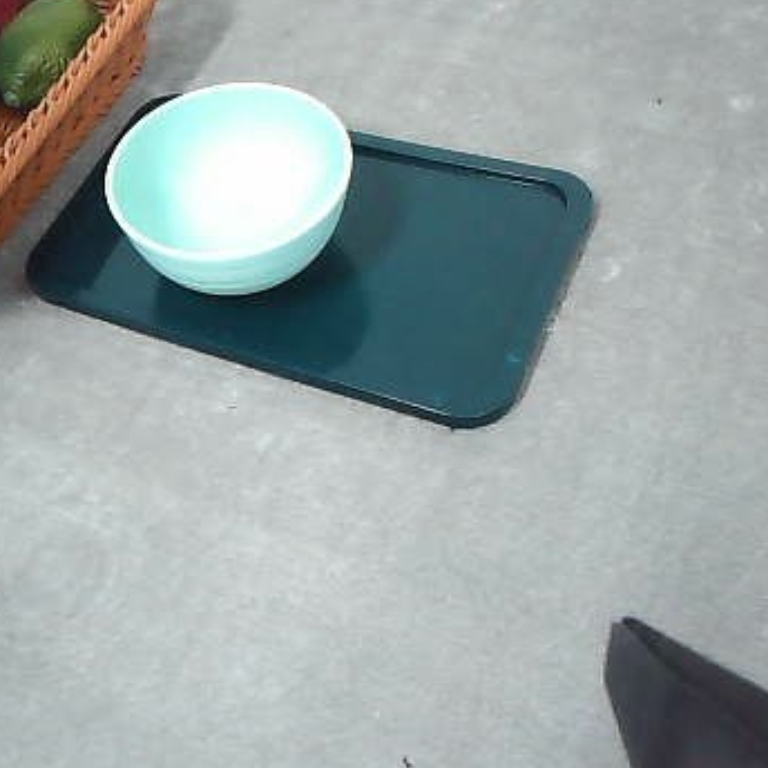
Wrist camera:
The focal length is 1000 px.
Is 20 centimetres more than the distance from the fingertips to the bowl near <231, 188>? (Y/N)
N.

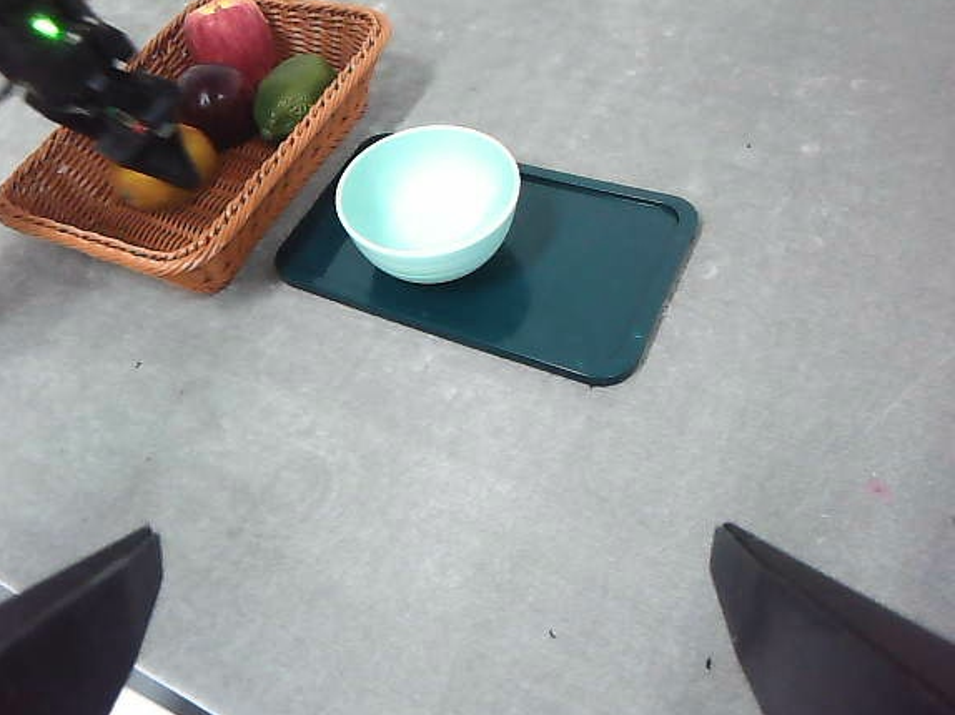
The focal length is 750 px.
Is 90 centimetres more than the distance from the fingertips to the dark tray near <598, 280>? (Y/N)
Y.

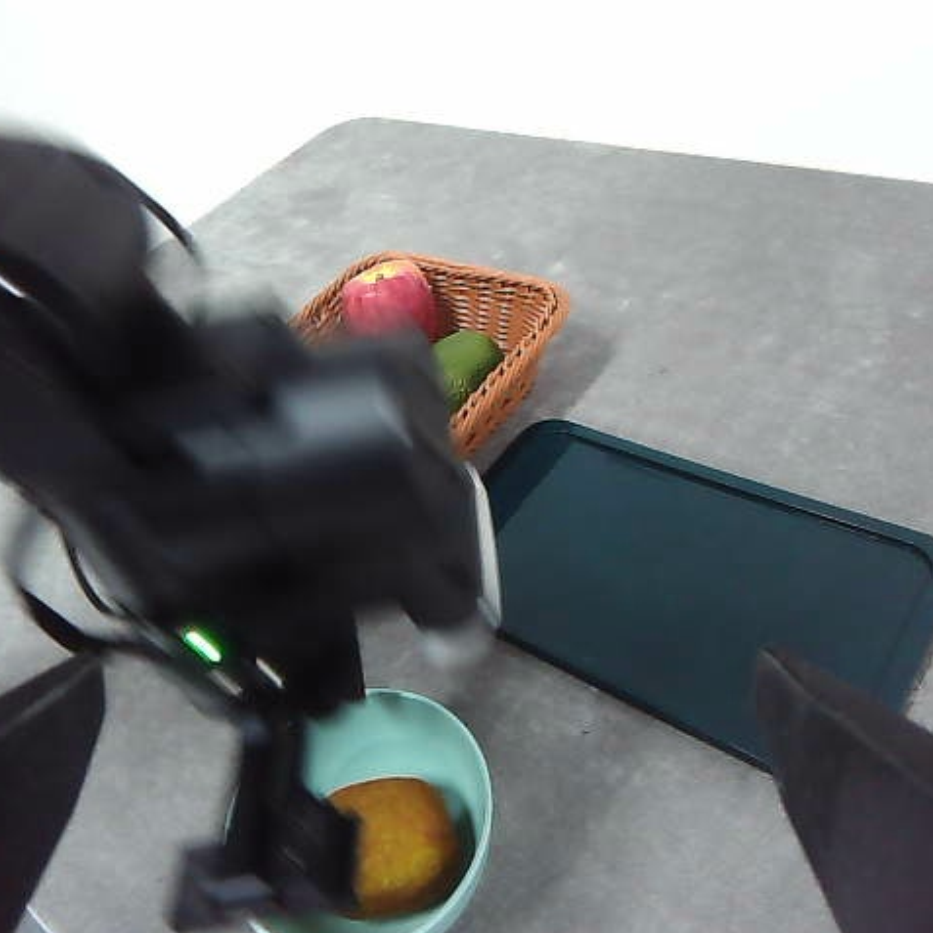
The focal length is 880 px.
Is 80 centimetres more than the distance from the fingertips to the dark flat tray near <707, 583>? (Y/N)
Y.

